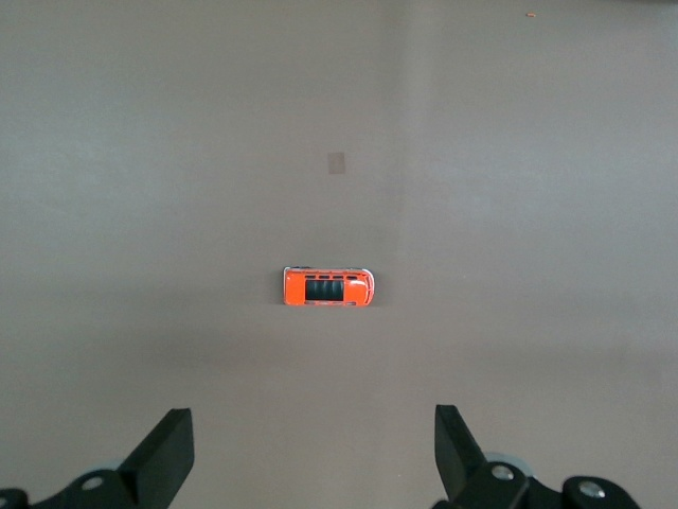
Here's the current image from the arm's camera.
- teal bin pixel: Not in view
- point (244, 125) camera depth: 0.569 meters
